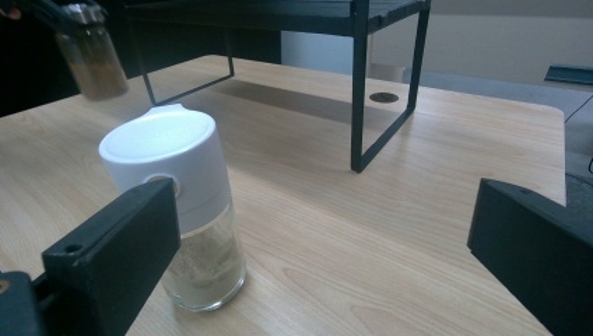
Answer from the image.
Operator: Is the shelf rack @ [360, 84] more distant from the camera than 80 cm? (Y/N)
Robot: N
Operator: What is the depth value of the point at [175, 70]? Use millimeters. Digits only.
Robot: 912
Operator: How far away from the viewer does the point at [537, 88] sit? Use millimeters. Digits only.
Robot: 1486
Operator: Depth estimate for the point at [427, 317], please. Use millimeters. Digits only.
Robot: 233
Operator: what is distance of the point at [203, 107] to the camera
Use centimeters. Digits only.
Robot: 64.7
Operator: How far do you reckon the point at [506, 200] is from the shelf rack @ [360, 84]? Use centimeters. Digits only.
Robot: 26.9
